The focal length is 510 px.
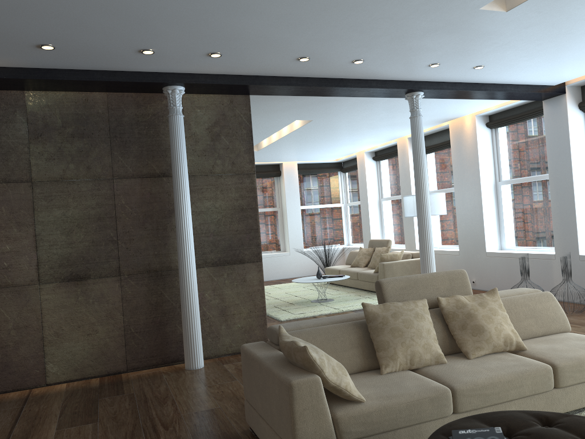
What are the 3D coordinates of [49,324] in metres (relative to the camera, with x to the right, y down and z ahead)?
(-2.38, 1.03, 4.98)

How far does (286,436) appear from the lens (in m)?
2.70

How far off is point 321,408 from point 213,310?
3.06 m

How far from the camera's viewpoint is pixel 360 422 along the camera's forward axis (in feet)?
8.95

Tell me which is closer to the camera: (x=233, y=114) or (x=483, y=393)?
(x=483, y=393)

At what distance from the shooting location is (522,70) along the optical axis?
596cm

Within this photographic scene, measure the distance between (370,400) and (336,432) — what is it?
27 cm

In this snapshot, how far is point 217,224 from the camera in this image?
5602 mm

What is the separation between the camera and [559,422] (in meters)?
2.42

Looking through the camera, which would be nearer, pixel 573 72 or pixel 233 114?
pixel 233 114

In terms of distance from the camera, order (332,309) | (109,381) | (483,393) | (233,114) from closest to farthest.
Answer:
1. (483,393)
2. (109,381)
3. (233,114)
4. (332,309)

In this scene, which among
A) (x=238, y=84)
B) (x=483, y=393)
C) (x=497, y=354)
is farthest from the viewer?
(x=238, y=84)

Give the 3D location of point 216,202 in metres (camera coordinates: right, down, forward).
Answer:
(-0.84, -0.19, 5.61)

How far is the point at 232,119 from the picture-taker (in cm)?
571

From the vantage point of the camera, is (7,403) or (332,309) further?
(332,309)

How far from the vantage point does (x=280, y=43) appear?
4.47 m

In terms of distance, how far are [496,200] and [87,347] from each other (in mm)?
6830

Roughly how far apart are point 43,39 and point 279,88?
7.89ft

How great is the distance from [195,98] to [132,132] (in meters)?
0.77

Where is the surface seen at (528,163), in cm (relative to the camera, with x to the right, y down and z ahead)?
(377, -90, 810)

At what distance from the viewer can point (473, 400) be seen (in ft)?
9.83

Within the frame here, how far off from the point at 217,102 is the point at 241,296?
2.18m

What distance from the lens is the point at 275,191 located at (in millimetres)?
13426
